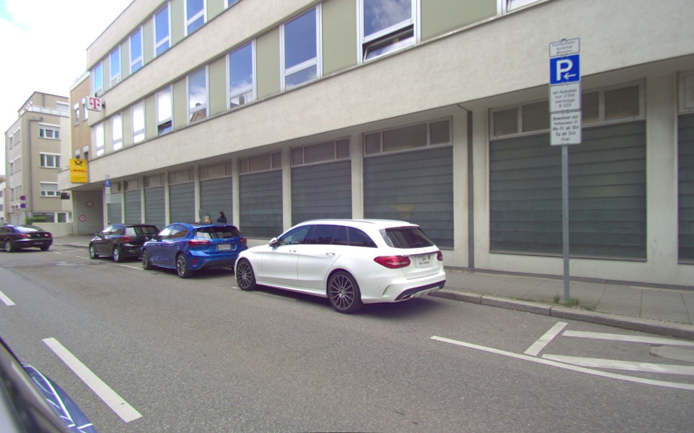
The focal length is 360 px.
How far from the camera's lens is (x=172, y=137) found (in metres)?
17.4

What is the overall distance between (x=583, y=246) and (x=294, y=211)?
895 cm

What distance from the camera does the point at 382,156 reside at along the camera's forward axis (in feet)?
35.1

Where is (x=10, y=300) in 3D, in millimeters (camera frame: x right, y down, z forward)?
(-6362, 1598, 6926)

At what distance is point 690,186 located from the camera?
6460mm

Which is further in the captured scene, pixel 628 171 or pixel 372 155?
pixel 372 155

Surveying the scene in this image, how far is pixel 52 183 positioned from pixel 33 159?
8.29ft

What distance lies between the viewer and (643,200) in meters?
6.89

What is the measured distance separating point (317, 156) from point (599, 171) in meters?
8.01

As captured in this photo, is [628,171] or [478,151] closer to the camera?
[628,171]

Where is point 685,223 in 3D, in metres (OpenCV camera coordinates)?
(6.19, 0.15, 6.49)

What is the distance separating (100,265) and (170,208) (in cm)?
718

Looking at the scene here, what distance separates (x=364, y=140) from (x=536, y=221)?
211 inches

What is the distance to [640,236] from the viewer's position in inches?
274

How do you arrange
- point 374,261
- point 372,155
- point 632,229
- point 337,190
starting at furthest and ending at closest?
point 337,190 → point 372,155 → point 632,229 → point 374,261

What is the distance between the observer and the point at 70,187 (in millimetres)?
29422

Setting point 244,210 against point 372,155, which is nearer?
point 372,155

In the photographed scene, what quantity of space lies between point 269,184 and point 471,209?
809 cm

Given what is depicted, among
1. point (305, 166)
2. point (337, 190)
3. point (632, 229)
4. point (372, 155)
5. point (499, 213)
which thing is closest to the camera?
point (632, 229)

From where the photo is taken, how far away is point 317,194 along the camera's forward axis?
1248 centimetres

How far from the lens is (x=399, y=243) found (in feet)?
17.2

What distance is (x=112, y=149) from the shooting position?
23.4 m

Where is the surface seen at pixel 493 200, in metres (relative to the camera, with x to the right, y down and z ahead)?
(3.67, -0.35, 8.69)
